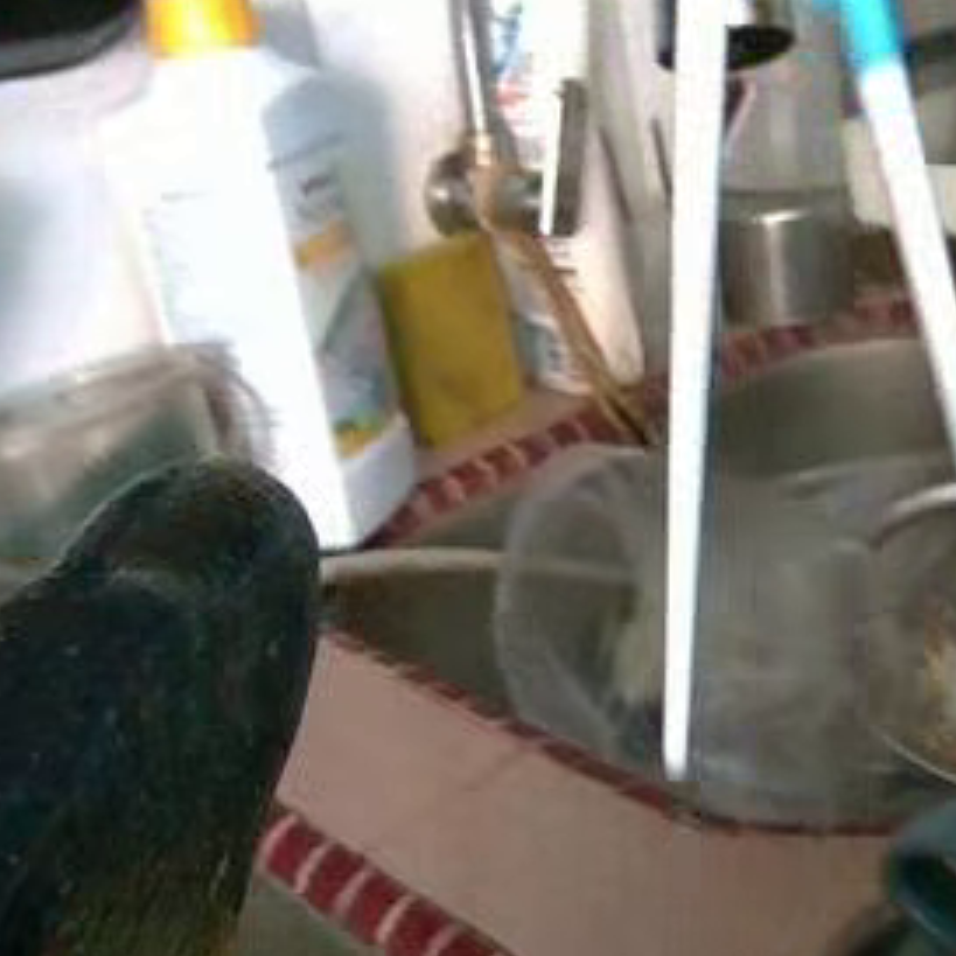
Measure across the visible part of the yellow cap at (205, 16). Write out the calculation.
Real span ≈ 3.9 cm
Endpoints: (150, 24), (254, 10)
Apparent span = √((254 − 150)² + (24 − 10)²) = 105 px
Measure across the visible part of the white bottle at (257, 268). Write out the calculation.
Real span ≈ 8.0 cm
Endpoints: (153, 286), (356, 251)
Apparent span = √((356 − 153)² + (286 − 251)²) = 206 px
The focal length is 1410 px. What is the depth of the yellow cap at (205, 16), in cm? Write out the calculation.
Depth = focal length × real span / apparent span = 1410 × 3.9 / 105 = 52.4 cm
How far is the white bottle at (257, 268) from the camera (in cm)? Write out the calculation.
Depth = focal length × real span / apparent span = 1410 × 8.0 / 206 = 54.8 cm
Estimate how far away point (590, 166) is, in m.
0.678
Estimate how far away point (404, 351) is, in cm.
66.6
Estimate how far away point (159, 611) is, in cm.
7.7
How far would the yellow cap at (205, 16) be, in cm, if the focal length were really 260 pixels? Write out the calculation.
Depth = focal length × real span / apparent span = 260 × 3.9 / 105 = 9.7 cm
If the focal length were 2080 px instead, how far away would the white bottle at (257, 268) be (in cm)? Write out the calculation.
Depth = focal length × real span / apparent span = 2080 × 8.0 / 206 = 80.8 cm
